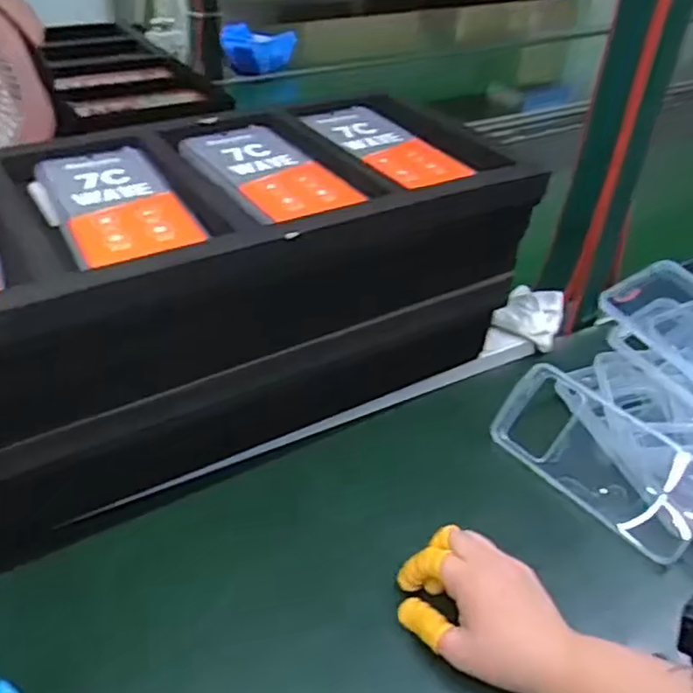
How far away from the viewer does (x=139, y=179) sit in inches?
19.24

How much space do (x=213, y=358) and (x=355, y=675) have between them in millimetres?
221

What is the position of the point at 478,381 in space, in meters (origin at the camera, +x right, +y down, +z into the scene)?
(0.126, 0.034, 0.658)

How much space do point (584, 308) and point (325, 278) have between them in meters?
0.321

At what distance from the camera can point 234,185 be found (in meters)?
0.486

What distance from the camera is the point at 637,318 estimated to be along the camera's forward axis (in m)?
0.608

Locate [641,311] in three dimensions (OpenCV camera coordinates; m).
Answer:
(0.261, -0.031, 0.607)

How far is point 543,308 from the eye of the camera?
2.135ft

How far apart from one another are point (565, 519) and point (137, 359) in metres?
0.356

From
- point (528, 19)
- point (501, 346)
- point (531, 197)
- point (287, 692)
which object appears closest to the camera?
point (287, 692)

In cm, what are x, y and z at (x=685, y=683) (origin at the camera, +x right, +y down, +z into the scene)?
(18.1, 18.0, 36.6)

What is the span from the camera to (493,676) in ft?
1.326

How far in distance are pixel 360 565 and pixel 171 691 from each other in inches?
5.61

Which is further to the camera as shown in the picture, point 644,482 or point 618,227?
point 618,227

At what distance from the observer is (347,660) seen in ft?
1.393

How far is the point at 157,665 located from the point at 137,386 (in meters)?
0.175

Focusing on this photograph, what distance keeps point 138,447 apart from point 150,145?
23.3 cm

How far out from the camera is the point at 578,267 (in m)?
0.644

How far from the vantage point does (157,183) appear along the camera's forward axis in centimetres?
48.6

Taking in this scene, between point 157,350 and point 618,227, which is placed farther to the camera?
point 618,227

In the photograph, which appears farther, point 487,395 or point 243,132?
point 487,395

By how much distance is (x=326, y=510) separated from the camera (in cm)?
51.4

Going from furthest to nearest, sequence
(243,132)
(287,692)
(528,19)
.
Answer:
(528,19) → (243,132) → (287,692)
